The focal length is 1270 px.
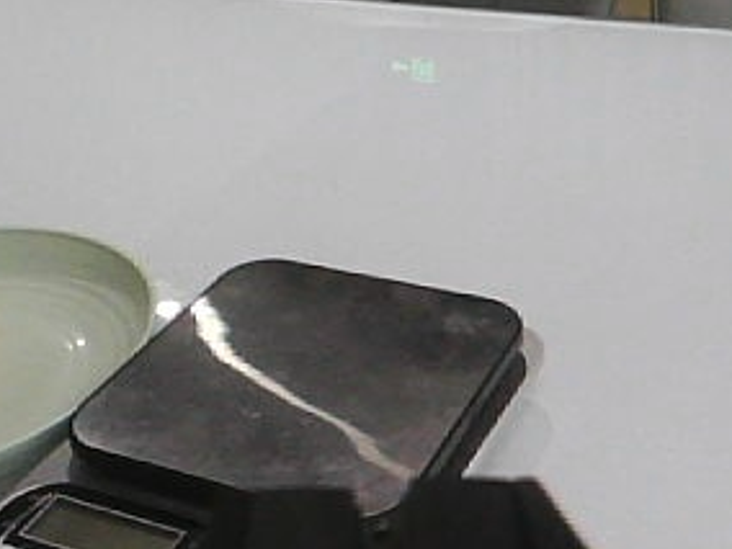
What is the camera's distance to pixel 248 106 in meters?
0.82

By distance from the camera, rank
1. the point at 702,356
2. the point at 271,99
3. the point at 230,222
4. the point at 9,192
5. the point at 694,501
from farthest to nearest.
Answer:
the point at 271,99 → the point at 9,192 → the point at 230,222 → the point at 702,356 → the point at 694,501

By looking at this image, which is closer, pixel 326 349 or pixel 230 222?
pixel 326 349

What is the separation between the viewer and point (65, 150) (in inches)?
30.57

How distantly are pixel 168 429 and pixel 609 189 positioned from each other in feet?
1.05

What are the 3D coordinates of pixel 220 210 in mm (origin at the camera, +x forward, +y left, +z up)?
(692, 80, 35)

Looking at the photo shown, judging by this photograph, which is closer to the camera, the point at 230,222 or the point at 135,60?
the point at 230,222

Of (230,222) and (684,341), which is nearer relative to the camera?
(684,341)

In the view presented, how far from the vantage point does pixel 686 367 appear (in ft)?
1.76

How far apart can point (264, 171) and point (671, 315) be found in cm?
26.5

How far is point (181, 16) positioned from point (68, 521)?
24.67 inches

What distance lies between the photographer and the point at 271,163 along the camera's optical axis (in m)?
0.74

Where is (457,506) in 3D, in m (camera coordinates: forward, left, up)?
(0.107, -0.008, -0.019)

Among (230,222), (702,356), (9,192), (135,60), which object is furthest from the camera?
(135,60)

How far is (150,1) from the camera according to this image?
3.385 feet

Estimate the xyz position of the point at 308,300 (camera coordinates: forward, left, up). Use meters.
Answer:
(0.526, 0.024, -0.011)

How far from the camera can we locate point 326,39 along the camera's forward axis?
0.92 meters

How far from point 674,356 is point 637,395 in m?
0.03

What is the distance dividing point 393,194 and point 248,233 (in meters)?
0.09

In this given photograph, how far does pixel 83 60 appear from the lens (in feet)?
3.02

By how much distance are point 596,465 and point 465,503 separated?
389 mm

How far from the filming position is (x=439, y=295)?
0.52 m

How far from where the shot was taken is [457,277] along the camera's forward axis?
24.09 inches
